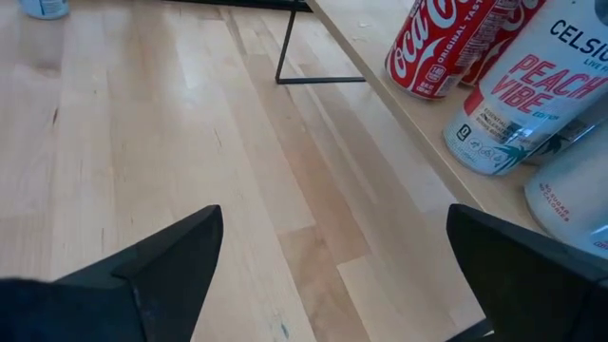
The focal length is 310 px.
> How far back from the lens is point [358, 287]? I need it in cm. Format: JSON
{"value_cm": 29.8}
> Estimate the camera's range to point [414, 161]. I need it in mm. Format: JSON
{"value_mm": 439}
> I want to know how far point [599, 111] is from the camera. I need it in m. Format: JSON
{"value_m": 0.188}
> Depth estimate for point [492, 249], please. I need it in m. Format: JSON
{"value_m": 0.084}
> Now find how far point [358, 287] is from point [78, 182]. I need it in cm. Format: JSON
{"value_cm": 28.9}
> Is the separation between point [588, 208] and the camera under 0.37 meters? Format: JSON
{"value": true}
